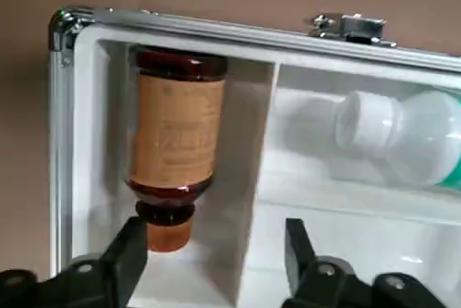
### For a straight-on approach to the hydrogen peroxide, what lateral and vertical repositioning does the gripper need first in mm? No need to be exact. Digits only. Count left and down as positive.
(-98, -37)

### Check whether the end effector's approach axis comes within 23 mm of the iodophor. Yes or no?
No.

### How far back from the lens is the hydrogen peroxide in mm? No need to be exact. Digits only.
154

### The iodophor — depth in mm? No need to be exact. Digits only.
153

